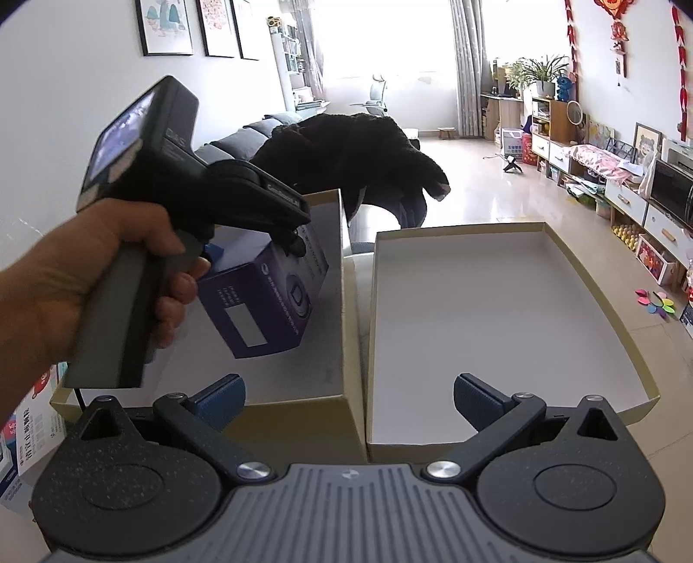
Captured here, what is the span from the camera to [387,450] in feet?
0.64

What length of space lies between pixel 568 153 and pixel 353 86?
2.90m

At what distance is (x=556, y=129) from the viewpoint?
2.18 metres

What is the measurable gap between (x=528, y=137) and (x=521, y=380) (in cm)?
351.3

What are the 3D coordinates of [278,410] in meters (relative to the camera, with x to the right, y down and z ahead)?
(-0.034, 0.053, 0.148)

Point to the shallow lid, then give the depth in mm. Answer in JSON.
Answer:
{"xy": [584, 277], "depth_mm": 295}

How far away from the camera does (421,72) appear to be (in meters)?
3.46

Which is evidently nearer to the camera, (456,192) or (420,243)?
(420,243)

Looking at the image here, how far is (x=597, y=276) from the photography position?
1.41 m

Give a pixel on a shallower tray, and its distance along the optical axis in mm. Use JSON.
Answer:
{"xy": [497, 312], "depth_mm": 318}

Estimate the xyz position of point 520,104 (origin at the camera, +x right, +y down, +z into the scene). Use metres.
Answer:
(2.071, -2.372, 2.995)

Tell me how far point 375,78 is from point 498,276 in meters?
4.19

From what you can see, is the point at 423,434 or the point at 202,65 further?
the point at 202,65

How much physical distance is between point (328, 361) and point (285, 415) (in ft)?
0.53

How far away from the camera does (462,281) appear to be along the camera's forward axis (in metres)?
0.36

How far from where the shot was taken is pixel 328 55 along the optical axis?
339.6 cm

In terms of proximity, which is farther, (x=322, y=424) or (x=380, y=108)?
(x=380, y=108)

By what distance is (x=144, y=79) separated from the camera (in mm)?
1018

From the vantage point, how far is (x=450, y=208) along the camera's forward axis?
2274mm
